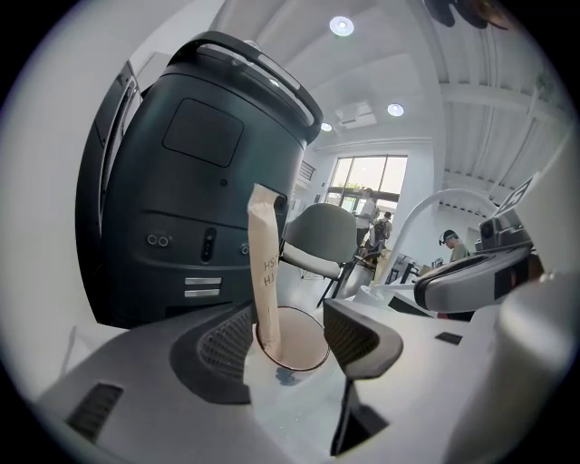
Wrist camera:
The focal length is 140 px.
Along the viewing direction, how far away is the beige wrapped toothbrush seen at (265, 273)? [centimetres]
10.4 centimetres
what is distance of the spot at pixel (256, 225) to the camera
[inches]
3.9 inches
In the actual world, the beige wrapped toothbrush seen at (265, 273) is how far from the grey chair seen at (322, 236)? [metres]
0.599 metres
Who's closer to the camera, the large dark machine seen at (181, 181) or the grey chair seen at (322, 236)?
the large dark machine
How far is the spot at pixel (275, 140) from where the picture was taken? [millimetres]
335 millimetres
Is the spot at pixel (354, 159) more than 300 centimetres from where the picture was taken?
yes
